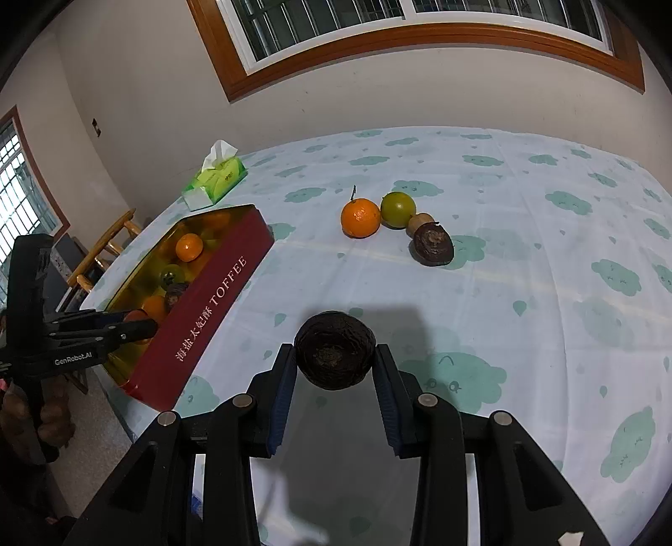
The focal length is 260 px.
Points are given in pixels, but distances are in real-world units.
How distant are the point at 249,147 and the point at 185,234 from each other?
2.720ft

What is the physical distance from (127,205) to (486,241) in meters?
3.140

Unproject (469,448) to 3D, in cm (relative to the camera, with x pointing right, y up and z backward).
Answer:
(4.4, -5.3, -6.3)

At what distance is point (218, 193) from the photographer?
0.477m

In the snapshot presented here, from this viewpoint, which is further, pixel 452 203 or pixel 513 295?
pixel 452 203

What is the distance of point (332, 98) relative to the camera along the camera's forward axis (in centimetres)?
68.9

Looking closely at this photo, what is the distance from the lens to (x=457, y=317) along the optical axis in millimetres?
166

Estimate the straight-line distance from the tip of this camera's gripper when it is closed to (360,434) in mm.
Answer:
52

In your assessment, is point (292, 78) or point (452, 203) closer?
point (452, 203)

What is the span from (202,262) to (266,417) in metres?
0.301

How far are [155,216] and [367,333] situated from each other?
2526 mm

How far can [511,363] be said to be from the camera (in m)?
0.130

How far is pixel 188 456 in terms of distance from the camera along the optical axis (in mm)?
60

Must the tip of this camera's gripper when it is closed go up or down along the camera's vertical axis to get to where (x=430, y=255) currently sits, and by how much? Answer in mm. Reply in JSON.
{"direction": "up", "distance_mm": 61}

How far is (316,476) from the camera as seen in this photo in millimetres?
120

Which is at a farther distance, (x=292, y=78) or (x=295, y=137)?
(x=295, y=137)

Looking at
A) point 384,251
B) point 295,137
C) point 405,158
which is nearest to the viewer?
point 384,251

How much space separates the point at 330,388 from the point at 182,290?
21.0 centimetres

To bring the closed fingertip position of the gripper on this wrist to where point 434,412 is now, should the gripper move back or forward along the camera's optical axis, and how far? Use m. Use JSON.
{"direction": "back", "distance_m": 0.059}

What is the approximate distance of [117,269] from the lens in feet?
1.514

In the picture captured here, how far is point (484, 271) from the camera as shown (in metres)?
0.183

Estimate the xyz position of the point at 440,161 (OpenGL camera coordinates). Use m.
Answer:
(0.161, 0.189, -0.336)

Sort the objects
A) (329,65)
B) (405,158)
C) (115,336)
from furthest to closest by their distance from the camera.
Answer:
(329,65), (405,158), (115,336)

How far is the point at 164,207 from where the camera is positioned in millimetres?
1707

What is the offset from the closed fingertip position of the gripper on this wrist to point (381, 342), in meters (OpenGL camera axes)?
(0.031, -0.002, -0.042)

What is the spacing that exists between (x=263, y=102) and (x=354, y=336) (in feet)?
3.368

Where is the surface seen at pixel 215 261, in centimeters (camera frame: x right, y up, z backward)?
(-11.0, 2.3, -22.0)
